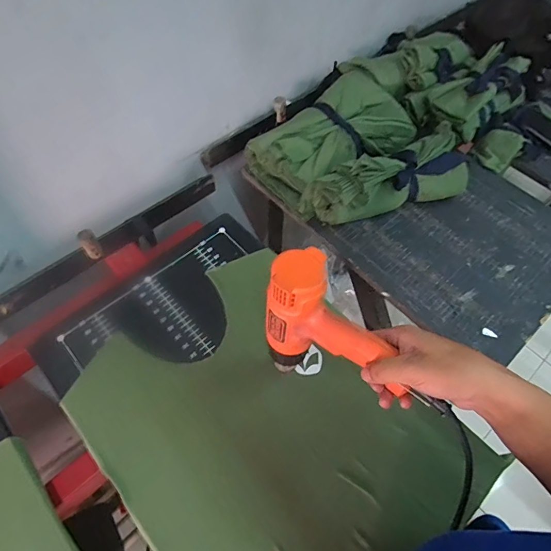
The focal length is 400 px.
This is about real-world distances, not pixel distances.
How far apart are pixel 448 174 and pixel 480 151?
177 millimetres

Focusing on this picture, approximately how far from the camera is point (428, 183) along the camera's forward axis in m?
0.74

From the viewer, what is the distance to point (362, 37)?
0.94 meters

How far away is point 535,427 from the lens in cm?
34.3

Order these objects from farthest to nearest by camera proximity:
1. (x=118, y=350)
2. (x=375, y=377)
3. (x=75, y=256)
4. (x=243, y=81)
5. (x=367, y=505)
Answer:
(x=243, y=81) > (x=75, y=256) > (x=118, y=350) > (x=367, y=505) > (x=375, y=377)

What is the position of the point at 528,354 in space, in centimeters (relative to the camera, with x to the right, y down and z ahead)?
(91.6, 28.7, 145.5)

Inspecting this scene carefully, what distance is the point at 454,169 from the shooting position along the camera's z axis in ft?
2.43

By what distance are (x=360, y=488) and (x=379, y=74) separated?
0.79 meters

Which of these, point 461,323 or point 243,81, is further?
point 243,81

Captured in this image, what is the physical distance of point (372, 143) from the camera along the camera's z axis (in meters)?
0.79

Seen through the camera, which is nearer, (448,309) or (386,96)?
(448,309)

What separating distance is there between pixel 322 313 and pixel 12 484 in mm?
444

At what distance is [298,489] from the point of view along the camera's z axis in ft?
1.71

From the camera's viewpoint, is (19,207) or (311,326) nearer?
(311,326)

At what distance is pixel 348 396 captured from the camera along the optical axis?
23.05 inches

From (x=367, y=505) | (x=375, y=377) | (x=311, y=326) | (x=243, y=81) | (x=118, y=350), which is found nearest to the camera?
(x=375, y=377)

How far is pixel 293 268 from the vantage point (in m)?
0.43

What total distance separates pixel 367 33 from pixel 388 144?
1.109ft

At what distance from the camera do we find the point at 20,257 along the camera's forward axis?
0.70 meters

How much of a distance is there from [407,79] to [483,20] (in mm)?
283

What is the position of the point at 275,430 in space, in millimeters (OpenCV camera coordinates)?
(0, 214, 555)

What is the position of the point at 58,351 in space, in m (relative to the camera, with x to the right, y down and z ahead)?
(-0.329, 0.115, 0.609)

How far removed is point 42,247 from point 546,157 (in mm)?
1010
